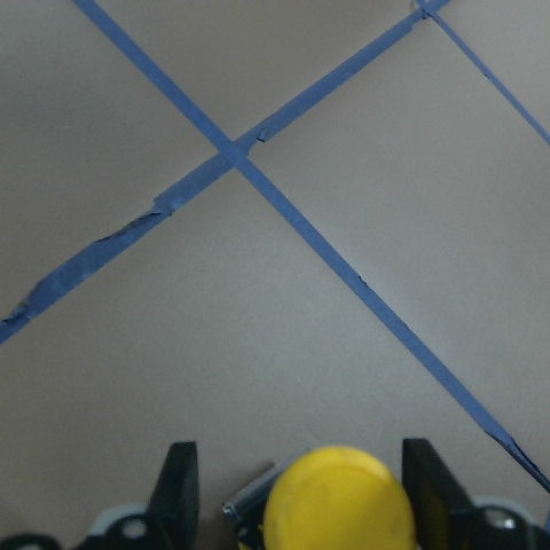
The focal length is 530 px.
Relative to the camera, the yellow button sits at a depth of 5 inches.
